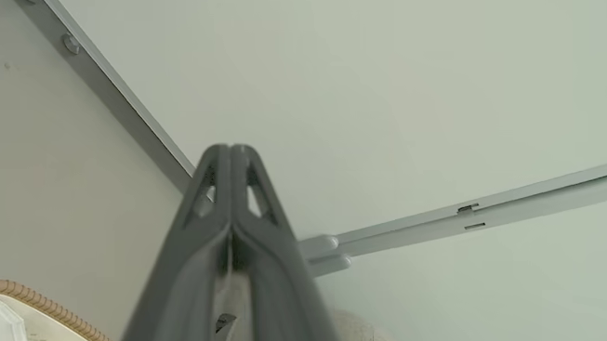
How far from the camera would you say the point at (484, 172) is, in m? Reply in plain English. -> Relative to the camera, the point at (484, 172) sits at a depth of 0.85 m.
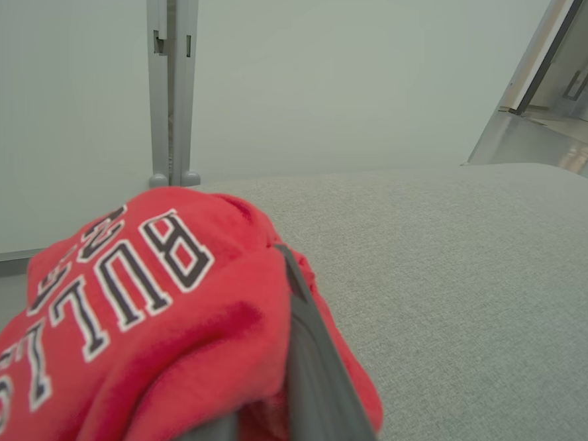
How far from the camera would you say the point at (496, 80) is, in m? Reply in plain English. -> Relative to the camera, the point at (496, 80) sits at a depth of 1.03 m.
